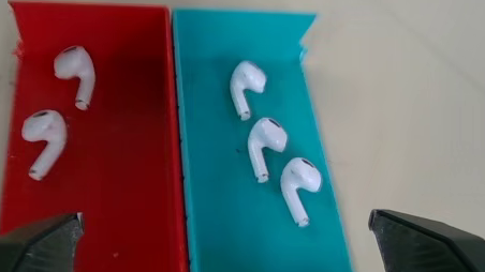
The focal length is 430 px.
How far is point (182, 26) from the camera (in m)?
0.22
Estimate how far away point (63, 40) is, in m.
0.22
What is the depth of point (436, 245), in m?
0.08
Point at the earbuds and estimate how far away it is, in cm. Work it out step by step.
Pixel: (269, 141)
Edges: (252, 167), (276, 123)
Size in pixels = sqrt((276 - 252)**2 + (167 - 123)**2) = 50 px
Real size ~ 2.7 cm
Depth = focal length * real size / size in pixels = 430 * 2.7 / 50 = 23.2 cm
